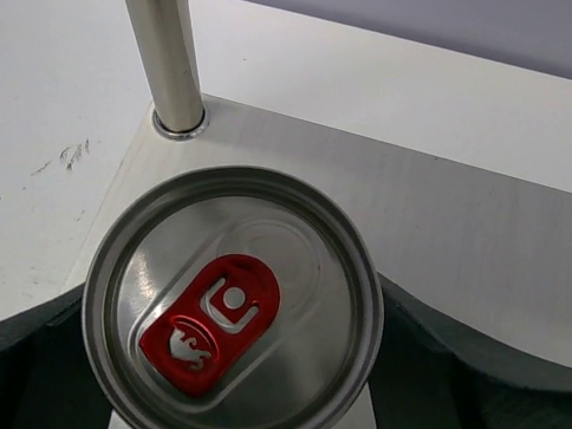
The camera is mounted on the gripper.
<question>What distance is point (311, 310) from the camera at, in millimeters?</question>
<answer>Around 97 millimeters</answer>
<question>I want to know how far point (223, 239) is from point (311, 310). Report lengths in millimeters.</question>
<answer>Around 24 millimeters</answer>
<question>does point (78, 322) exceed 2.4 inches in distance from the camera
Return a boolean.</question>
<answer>True</answer>
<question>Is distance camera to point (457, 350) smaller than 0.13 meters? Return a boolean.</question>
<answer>True</answer>
